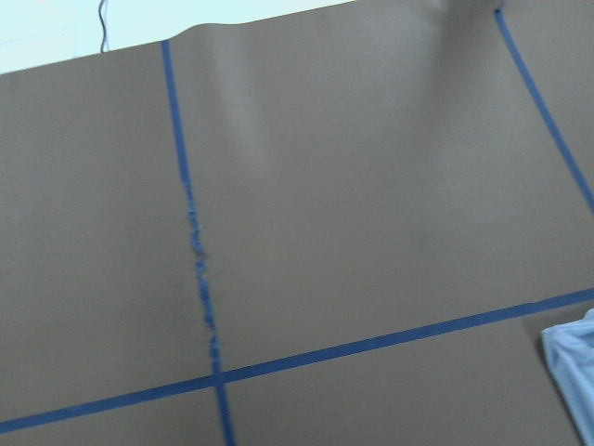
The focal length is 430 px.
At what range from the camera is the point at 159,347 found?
407 millimetres

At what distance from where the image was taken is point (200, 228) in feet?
1.460

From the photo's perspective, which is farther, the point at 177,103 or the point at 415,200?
the point at 177,103

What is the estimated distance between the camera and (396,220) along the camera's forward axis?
43.6cm

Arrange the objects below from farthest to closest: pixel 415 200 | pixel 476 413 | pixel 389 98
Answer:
pixel 389 98
pixel 415 200
pixel 476 413

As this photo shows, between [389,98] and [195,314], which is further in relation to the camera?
[389,98]

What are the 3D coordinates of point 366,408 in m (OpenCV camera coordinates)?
(0.060, 0.160, 0.378)

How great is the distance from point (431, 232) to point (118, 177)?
1.103 feet

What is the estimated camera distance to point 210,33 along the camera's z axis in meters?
0.526

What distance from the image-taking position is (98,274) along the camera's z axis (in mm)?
434

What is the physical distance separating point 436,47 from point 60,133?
44.6cm

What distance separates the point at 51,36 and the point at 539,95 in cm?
70.8

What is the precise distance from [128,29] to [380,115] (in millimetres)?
452

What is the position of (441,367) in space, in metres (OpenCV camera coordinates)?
(0.129, 0.127, 0.386)

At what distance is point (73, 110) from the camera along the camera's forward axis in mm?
504

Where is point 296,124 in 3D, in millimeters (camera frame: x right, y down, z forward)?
(-1, -113, 481)

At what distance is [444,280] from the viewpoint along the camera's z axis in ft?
1.354

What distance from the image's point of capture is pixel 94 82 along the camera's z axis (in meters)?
0.515

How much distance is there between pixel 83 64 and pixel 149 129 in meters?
0.134

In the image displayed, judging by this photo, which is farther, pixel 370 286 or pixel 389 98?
pixel 389 98

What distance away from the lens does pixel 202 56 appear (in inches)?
20.36

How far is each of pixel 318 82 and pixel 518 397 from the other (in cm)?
37.7

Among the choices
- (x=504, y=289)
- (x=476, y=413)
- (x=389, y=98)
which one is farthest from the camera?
(x=389, y=98)
